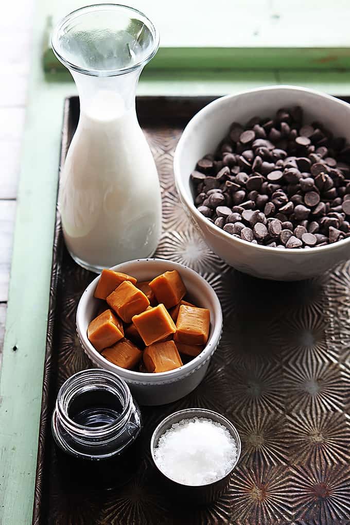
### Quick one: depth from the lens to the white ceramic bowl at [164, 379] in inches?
23.8 in

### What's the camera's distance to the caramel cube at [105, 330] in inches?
24.3 in

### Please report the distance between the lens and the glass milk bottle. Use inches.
25.1 in

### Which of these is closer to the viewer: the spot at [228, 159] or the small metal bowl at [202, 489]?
the small metal bowl at [202, 489]

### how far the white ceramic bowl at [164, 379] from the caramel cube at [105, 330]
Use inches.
1.9 in

